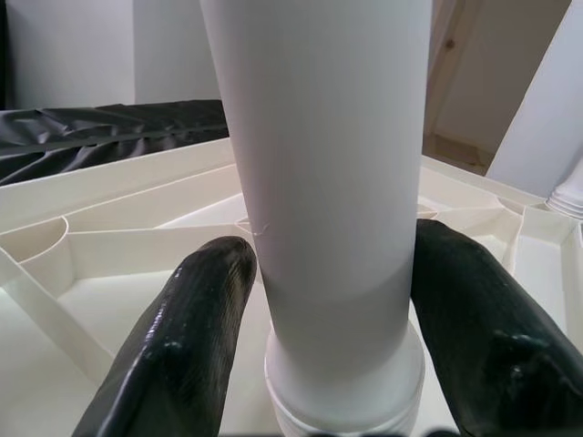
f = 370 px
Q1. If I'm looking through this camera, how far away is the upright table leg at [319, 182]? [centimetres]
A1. Roughly 6.6 cm from the viewpoint.

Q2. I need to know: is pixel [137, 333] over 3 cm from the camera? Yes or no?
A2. yes

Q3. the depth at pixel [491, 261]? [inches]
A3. It's about 2.9 in away.

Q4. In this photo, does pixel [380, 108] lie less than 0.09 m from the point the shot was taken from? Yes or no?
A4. yes

